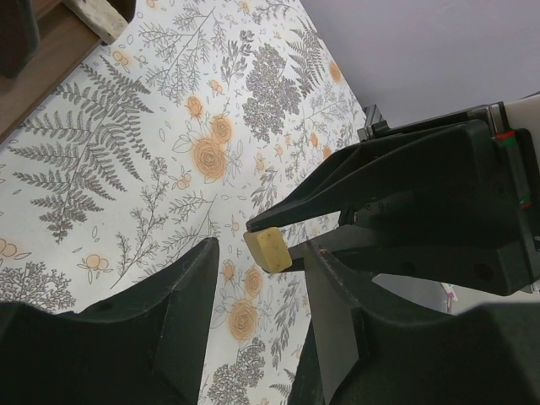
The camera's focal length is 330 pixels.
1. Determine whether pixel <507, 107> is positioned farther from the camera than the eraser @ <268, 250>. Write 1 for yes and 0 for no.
0
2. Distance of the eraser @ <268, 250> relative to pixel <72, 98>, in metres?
Approximately 0.204 metres.
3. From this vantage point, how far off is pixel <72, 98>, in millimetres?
Approximately 255 millimetres.
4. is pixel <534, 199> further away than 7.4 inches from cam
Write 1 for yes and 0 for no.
0
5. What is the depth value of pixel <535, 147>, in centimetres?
Approximately 12.2 centimetres.
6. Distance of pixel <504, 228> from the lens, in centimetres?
Approximately 13.0 centimetres.
